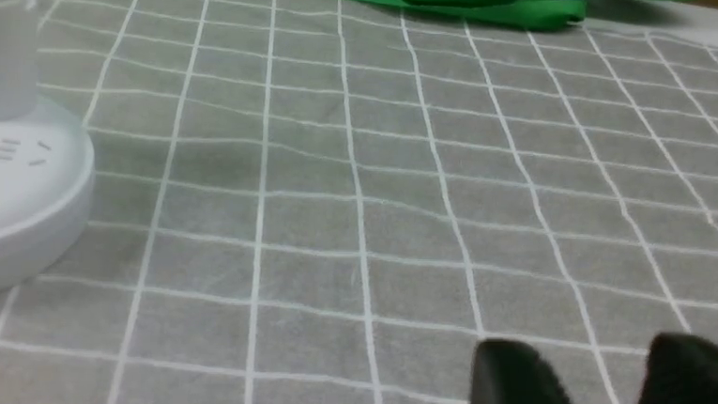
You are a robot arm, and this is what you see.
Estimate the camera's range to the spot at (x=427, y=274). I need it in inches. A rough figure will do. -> 16 in
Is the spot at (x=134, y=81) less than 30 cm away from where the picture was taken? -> No
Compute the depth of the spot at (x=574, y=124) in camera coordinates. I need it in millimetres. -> 551 mm
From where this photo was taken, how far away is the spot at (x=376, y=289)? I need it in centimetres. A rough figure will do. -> 38 cm
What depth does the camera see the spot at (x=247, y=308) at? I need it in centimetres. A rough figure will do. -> 35 cm
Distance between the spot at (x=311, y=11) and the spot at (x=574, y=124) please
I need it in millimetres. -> 200 mm
